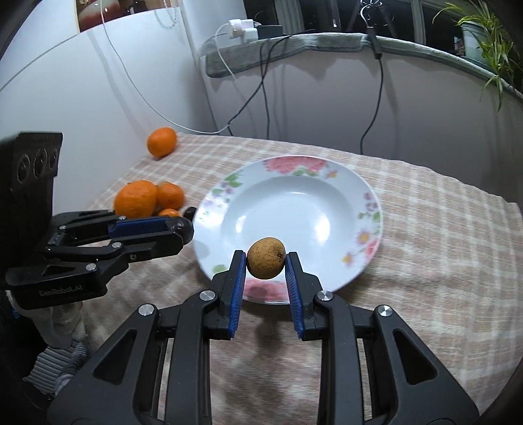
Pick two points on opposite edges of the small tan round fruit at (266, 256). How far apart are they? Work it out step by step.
Physical size ≈ 2.7 cm
Endpoints: (266, 237), (266, 279)
Size in the image = 279 - 237 = 42 px
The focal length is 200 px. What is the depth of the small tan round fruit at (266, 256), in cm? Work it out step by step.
Depth = focal length · physical size / size in the image = 200 · 2.7 / 42 = 12.9 cm
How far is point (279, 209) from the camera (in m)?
0.224
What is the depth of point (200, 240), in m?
0.181
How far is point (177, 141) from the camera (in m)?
0.454
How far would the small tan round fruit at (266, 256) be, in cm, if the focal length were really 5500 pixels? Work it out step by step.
Depth = focal length · physical size / size in the image = 5500 · 2.7 / 42 = 353.6 cm
